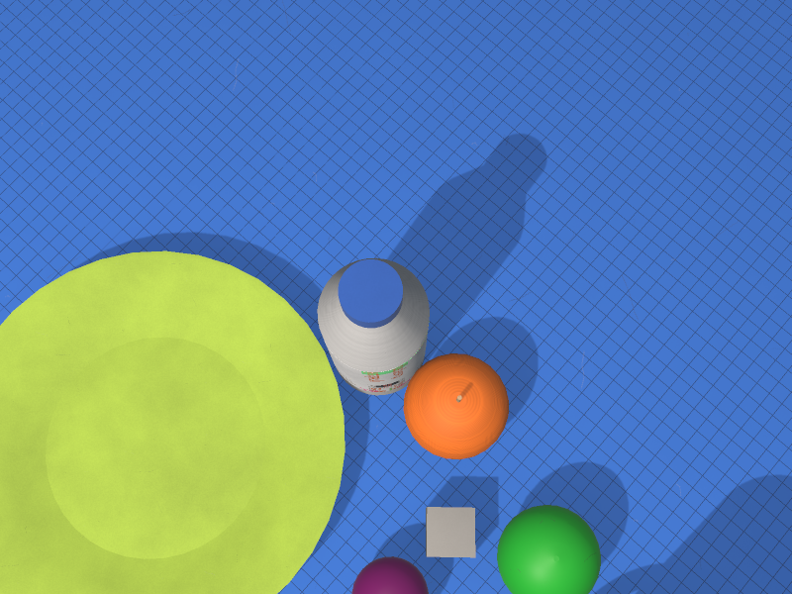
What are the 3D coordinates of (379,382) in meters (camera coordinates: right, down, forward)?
(-0.009, 0.047, 0.531)

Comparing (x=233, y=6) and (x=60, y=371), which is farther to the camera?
(x=233, y=6)

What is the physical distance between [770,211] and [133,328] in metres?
0.404

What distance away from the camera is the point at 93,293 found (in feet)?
1.902

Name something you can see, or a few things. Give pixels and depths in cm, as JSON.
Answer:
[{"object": "ball", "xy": [548, 552], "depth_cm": 50.5}, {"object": "block", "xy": [449, 532], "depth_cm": 53.7}]

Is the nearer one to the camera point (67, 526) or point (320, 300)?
point (320, 300)

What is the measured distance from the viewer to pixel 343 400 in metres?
0.582

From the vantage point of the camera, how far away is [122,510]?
56.4 centimetres

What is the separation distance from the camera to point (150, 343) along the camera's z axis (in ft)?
1.924

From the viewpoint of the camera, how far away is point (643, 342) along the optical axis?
0.588 metres

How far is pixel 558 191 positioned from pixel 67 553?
368 mm

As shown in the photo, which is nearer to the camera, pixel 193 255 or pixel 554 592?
pixel 554 592

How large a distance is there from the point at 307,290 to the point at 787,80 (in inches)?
13.43

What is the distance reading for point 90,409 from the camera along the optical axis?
22.73 inches

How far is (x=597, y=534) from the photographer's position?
0.562 metres

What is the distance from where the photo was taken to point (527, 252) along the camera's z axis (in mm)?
602

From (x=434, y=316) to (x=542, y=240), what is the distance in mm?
84

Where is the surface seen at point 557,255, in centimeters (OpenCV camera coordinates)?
(10.1, -2.6, 60.1)
